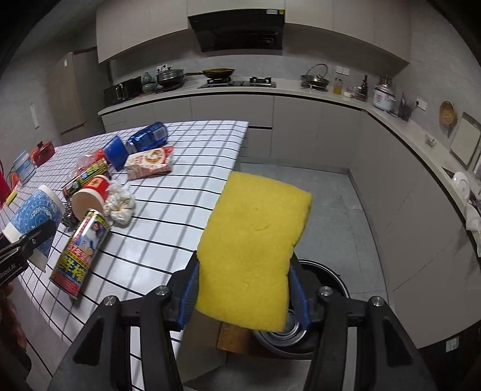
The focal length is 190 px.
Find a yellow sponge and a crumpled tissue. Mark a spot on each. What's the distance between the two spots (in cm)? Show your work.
Yellow sponge: at (255, 246), depth ~ 10.5 cm
Crumpled tissue: at (120, 201), depth ~ 25.2 cm
Offset across the image ~ 20.8 cm
Depth offset = 25.2 - 10.5 = 14.7 cm
Total distance = sqrt(offset across the image**2 + depth offset**2) = sqrt(20.8**2 + 14.7**2) = 25.5 cm
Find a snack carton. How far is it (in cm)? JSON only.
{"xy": [149, 162], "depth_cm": 34.7}
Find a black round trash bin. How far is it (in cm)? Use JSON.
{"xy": [329, 278], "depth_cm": 39.9}
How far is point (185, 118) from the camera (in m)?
1.624
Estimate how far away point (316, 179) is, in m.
1.724
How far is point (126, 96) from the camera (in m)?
1.604
